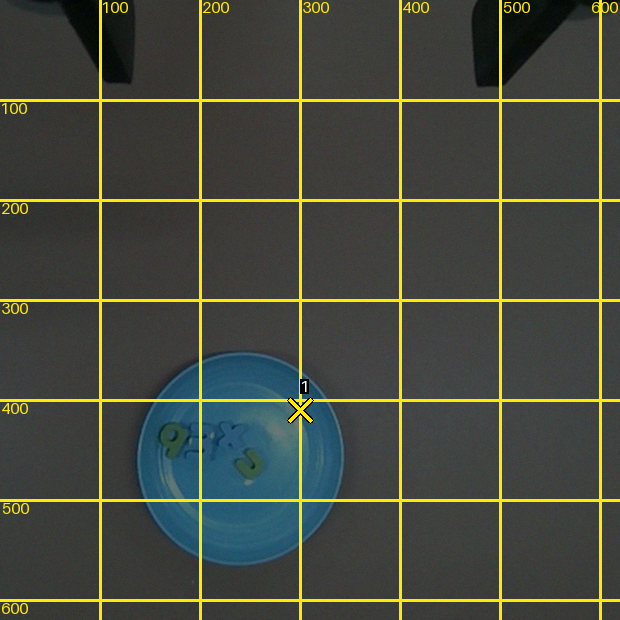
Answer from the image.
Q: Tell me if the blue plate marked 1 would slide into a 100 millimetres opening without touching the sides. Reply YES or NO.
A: NO
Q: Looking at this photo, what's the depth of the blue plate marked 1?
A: 581 millimetres
